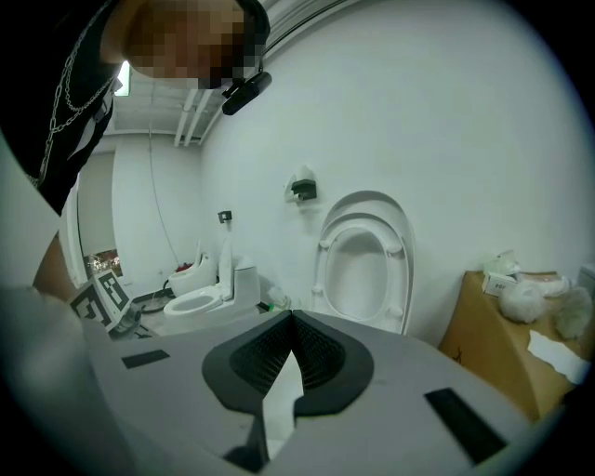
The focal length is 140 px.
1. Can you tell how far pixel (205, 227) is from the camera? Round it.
I'd estimate 2.11 metres.
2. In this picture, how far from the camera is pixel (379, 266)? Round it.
Looks like 0.44 metres.
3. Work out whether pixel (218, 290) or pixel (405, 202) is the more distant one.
Pixel (218, 290) is farther.
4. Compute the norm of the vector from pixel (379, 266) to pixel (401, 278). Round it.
It comes to 0.10 metres.
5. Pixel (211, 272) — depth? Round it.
About 1.57 metres.
